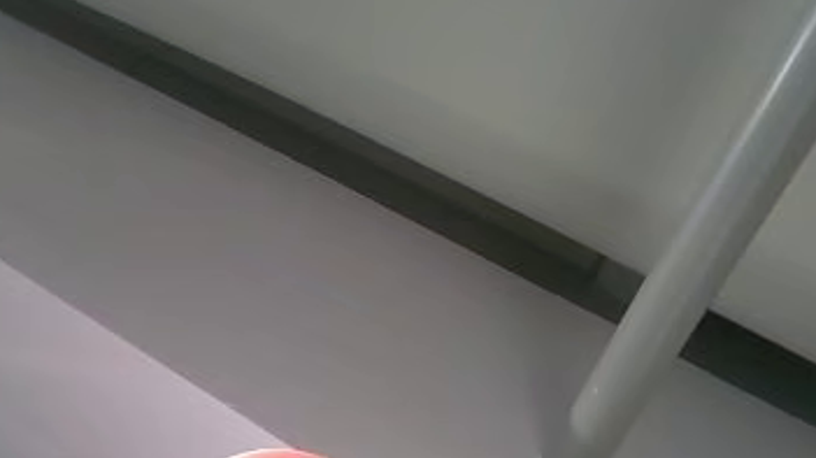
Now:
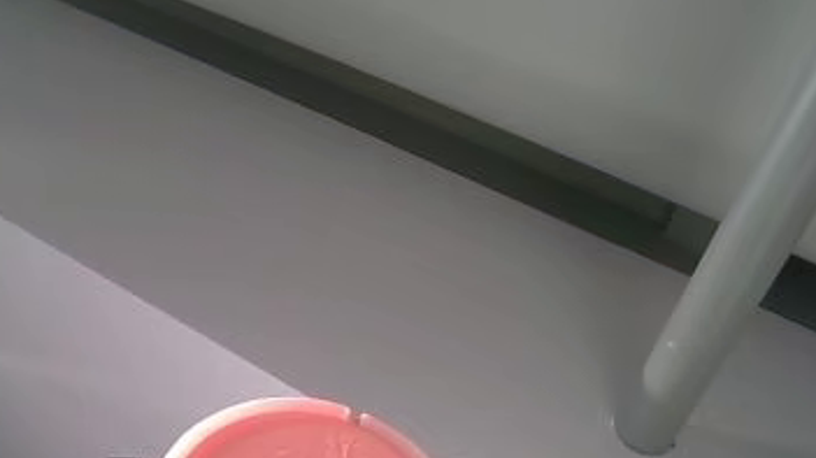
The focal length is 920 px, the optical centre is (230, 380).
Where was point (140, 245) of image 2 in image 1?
[99, 269]
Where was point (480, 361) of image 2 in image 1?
[420, 396]
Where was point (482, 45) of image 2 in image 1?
[433, 97]
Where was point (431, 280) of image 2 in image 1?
[376, 316]
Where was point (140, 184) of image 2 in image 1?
[101, 210]
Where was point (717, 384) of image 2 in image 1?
[637, 427]
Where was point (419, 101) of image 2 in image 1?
[371, 144]
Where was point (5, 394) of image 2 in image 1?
out of view
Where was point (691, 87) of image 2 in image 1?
[623, 150]
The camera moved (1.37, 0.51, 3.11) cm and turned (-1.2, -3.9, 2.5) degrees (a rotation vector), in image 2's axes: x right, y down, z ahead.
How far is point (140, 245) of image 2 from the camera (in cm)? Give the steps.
In image 1: (99, 269)
Lens distortion: small
With the camera's turn undone = (99, 269) rotated by (1.2, 3.9, -2.5) degrees = (157, 255)
Parallax in x = 157 - 140 = 17 px
Pixels from centre = 157 - 230 = -73 px
Depth = (focal length * move right - pixels from centre * move ahead) / parallax = (920 * 1.37 - (-73) * 3.11) / 17 = (1260.4 - (-227.03)) / 17 = 1487.43 / 17 = 87.5 cm
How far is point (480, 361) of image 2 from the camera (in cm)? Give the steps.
In image 1: (420, 396)
Lens distortion: small
With the camera's turn undone = (420, 396) rotated by (1.2, 3.9, -2.5) degrees = (486, 367)
Parallax in x = 486 - 480 = 6 px, too small to triangulate
Estimated depth ~ 78.9 cm
